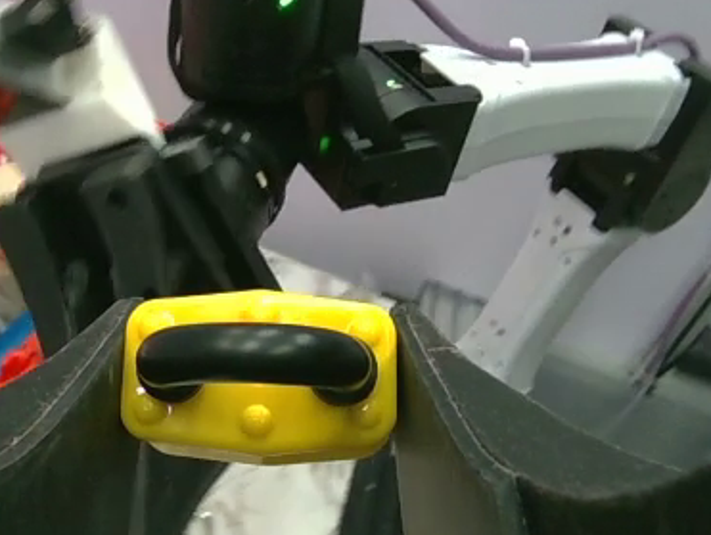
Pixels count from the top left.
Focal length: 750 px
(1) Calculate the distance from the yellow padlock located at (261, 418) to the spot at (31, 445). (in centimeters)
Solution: 4.6 cm
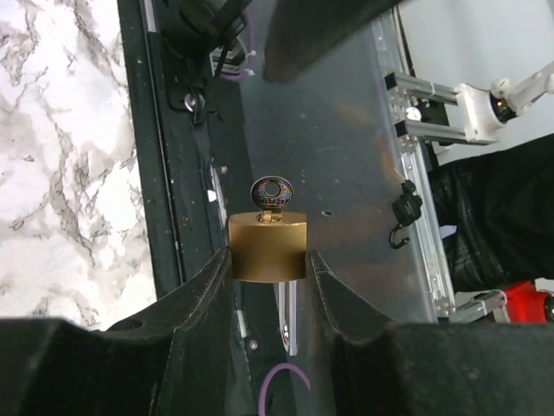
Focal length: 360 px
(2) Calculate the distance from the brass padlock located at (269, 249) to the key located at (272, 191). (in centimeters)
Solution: 2.2 cm
